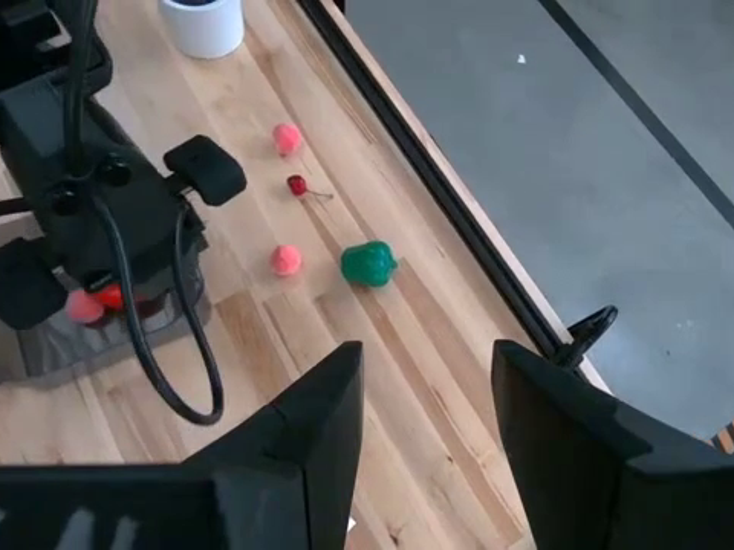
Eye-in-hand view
What's the range from the camera to pixel (678, 330) in mm? 1498
dist pixel (393, 326) to pixel (161, 431) in mm? 247
Looking at this photo, what's the depth of pixel (594, 124) in mm? 1779
Which of pixel (444, 353) or pixel (32, 320) is the shorter distance from the camera? pixel (32, 320)
Estimate depth: pixel (393, 326). Use mm. 528
Is pixel (606, 113) farther from the camera than pixel (161, 431)? Return a boolean. True
